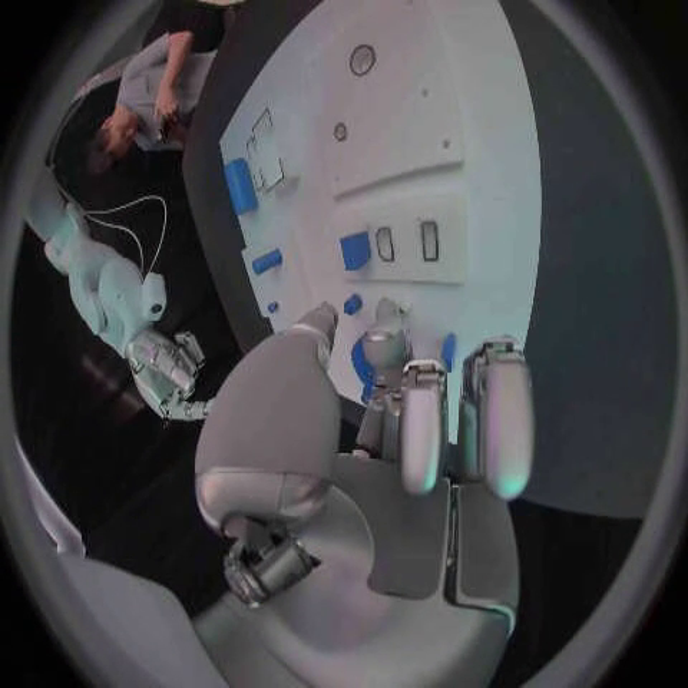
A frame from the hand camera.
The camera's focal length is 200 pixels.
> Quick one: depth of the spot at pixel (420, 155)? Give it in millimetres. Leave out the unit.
100
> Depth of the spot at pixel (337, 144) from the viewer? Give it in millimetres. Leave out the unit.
128
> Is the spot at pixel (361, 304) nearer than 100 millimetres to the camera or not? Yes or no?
no
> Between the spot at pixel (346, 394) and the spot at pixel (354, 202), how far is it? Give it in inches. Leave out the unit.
8.3
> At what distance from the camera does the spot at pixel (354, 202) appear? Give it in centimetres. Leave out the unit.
15.2
